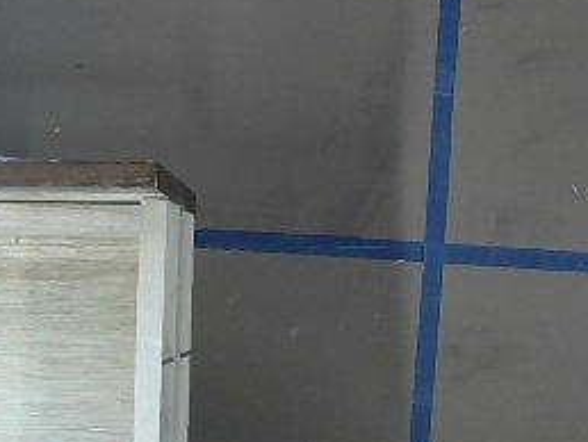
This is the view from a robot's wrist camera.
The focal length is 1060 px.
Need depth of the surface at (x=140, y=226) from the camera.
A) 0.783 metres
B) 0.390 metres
B
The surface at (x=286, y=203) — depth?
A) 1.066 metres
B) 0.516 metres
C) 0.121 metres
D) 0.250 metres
B
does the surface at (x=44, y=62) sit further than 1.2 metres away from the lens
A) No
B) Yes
A
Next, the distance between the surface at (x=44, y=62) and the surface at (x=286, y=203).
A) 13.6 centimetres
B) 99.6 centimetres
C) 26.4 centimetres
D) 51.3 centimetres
A
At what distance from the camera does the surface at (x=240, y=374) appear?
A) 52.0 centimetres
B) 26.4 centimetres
A
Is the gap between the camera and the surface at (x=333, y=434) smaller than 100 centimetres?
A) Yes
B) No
A
